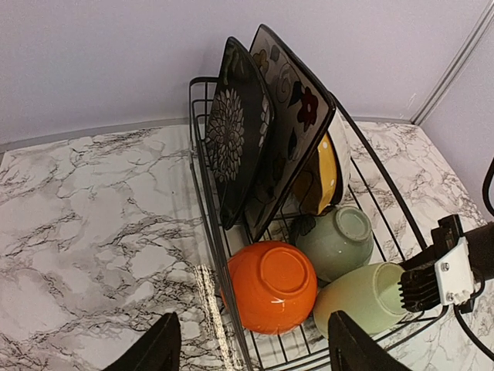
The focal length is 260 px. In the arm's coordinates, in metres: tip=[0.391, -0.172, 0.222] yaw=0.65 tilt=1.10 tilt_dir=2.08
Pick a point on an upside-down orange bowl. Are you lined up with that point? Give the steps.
Upside-down orange bowl: pixel (272, 284)
Going straight down, the gripper lands at: (207, 351)
Gap right in the picture: about 0.055 m
Gap up in the picture: about 0.065 m
Picture right, in the arm's axes = (cos(yaw), sin(yaw)) = (cos(0.65), sin(0.65)) = (0.796, 0.605)
Picture up, in the arm's axes = (-sin(yaw), cos(yaw)) = (-0.605, 0.796)
Move = gap right * picture right + gap up * picture up = 0.055 * (0.796, 0.605) + 0.065 * (-0.605, 0.796) = (0.004, 0.085) m
New position = tip + move = (0.391, -0.172) + (0.004, 0.085) = (0.395, -0.087) m
Distance to move = sqrt(0.004^2 + 0.085^2) = 0.085 m
Lined up (within 0.02 m)? 0.085 >= 0.02, so no
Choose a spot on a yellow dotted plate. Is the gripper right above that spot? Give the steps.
Yellow dotted plate: pixel (326, 176)
Going straight down, the gripper lands at: (207, 351)
Gap right in the picture: about 0.102 m
Gap up in the picture: about 0.164 m
Picture right, in the arm's axes = (cos(yaw), sin(yaw)) = (cos(0.65), sin(0.65)) = (0.796, 0.605)
Picture up, in the arm's axes = (-sin(yaw), cos(yaw)) = (-0.605, 0.796)
Move = gap right * picture right + gap up * picture up = 0.102 * (0.796, 0.605) + 0.164 * (-0.605, 0.796) = (-0.018, 0.192) m
New position = tip + move = (0.391, -0.172) + (-0.018, 0.192) = (0.373, 0.020) m
Distance to move = sqrt((-0.018)^2 + 0.192^2) = 0.193 m
Lined up (within 0.02 m)? 0.193 >= 0.02, so no
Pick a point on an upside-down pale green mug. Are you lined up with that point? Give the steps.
Upside-down pale green mug: pixel (340, 239)
Going straight down, the gripper lands at: (207, 351)
Gap right in the picture: about 0.146 m
Gap up in the picture: about 0.126 m
Picture right, in the arm's axes = (cos(yaw), sin(yaw)) = (cos(0.65), sin(0.65)) = (0.796, 0.605)
Picture up, in the arm's axes = (-sin(yaw), cos(yaw)) = (-0.605, 0.796)
Move = gap right * picture right + gap up * picture up = 0.146 * (0.796, 0.605) + 0.126 * (-0.605, 0.796) = (0.040, 0.189) m
New position = tip + move = (0.391, -0.172) + (0.040, 0.189) = (0.431, 0.017) m
Distance to move = sqrt(0.040^2 + 0.189^2) = 0.193 m
Lined up (within 0.02 m)? 0.193 >= 0.02, so no
